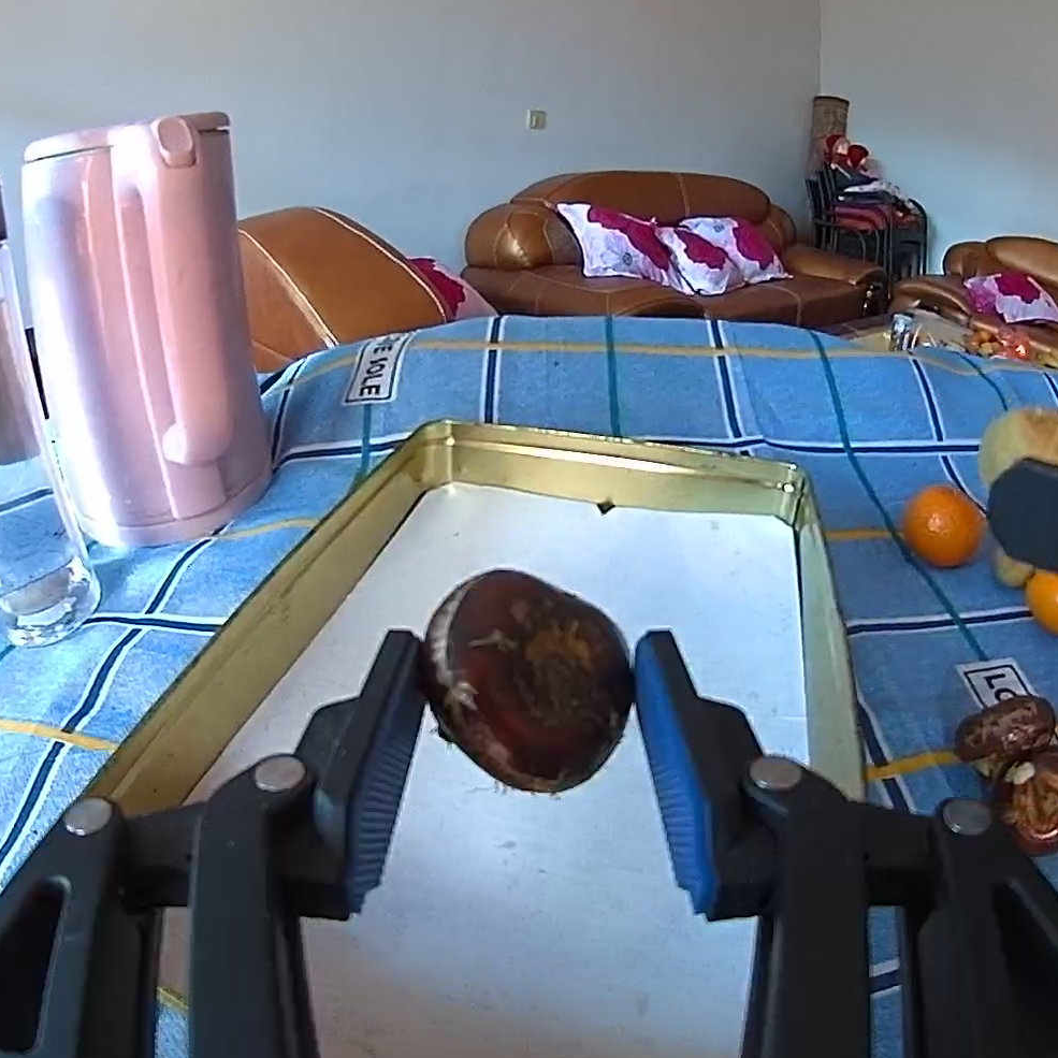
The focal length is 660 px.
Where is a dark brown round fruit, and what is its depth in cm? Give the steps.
Position in the image: (530, 675)
Endpoints: (428, 621), (620, 739)
Span in pixels = sqrt((620 - 428)^2 + (739 - 621)^2) = 225 px
Actual span: about 4.0 cm
Distance = focal length * actual span / span in pixels = 660 * 4.0 / 225 = 11.7 cm
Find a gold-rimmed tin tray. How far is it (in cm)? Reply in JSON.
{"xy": [824, 608], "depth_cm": 22.0}
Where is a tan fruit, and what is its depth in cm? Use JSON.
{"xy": [1039, 445], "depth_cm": 9.2}
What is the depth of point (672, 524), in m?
0.319
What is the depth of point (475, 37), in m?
2.286
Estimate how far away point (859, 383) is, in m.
0.413
